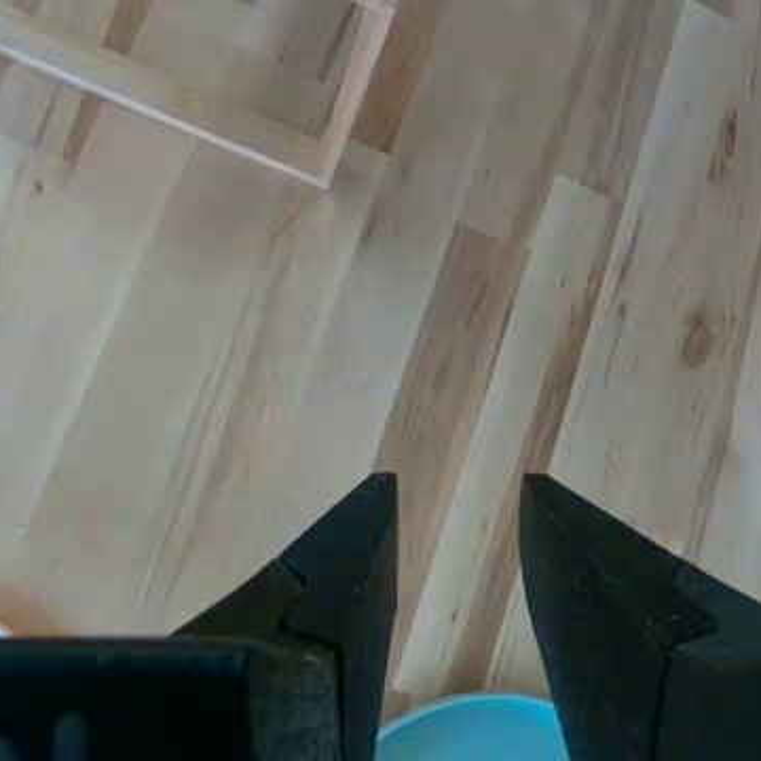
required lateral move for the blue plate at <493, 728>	right
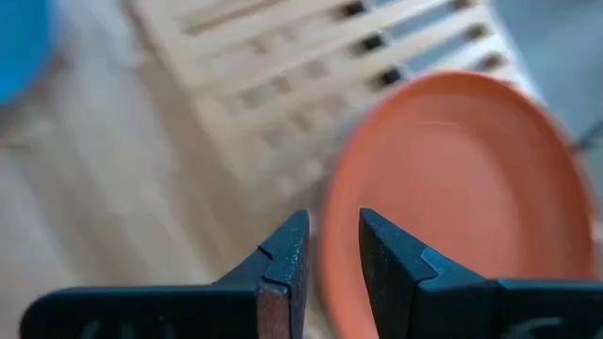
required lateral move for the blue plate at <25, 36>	left
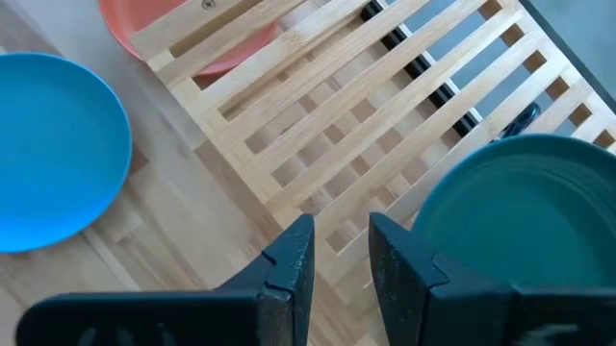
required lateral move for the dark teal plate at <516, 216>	right
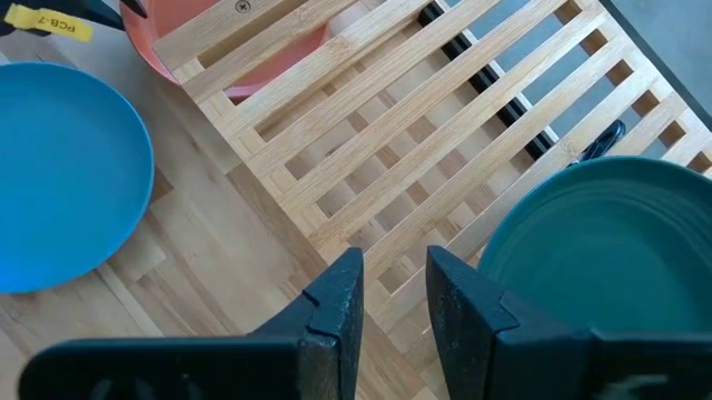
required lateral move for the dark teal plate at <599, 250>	right
